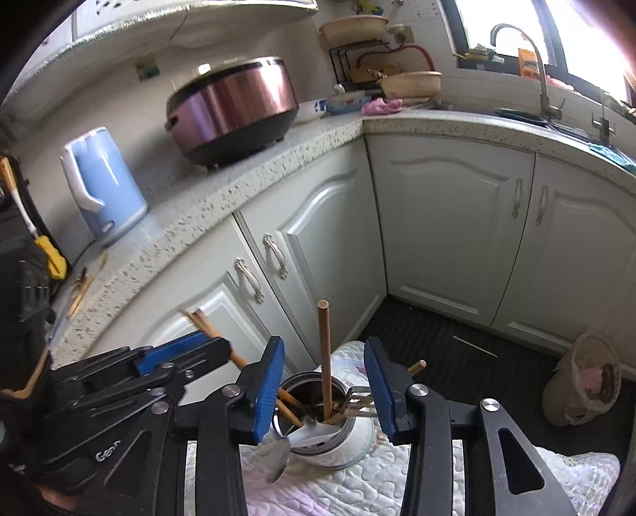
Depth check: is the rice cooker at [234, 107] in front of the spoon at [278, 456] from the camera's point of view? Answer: no
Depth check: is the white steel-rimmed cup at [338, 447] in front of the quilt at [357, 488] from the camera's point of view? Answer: yes
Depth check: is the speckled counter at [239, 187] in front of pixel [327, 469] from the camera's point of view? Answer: no
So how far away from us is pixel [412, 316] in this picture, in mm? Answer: 964 millimeters
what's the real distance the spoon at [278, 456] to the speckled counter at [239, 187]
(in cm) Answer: 35.3 centimeters
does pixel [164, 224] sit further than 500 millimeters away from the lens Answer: no
